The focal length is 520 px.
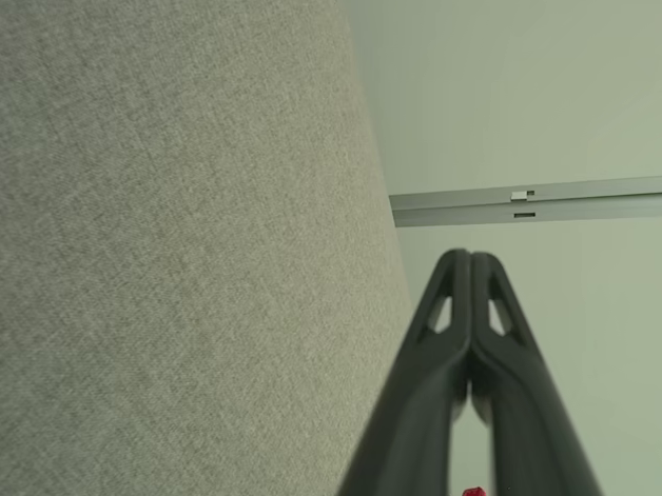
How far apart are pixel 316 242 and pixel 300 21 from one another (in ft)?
0.414

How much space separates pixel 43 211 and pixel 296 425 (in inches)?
6.40

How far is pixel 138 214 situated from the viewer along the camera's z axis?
0.598 ft

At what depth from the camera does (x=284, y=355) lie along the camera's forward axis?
25.9 cm

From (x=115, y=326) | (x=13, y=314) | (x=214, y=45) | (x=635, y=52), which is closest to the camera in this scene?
(x=13, y=314)

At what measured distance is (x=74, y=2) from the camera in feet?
0.527

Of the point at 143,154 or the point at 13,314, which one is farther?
the point at 143,154

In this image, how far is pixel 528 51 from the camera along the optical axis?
57.8cm

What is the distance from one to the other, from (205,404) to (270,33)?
176 millimetres

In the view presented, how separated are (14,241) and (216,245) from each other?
3.10 inches

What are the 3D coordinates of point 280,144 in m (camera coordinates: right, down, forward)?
(-0.024, -0.052, 0.267)

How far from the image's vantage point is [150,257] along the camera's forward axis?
0.610 feet

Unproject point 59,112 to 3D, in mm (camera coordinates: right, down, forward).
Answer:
(-72, -37, 157)

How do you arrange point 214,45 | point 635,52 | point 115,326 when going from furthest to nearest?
point 635,52 → point 214,45 → point 115,326

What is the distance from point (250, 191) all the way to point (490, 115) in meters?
0.530

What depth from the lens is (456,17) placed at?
0.582 meters

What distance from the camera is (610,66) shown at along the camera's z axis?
1.838 ft

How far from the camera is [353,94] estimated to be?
1.231ft

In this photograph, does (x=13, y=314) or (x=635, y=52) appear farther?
(x=635, y=52)

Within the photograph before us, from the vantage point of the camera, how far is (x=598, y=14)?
52.6cm

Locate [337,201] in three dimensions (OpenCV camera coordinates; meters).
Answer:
(0.005, -0.029, 0.331)

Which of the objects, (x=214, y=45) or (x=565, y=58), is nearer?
(x=214, y=45)

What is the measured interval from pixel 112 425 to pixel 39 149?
0.274ft
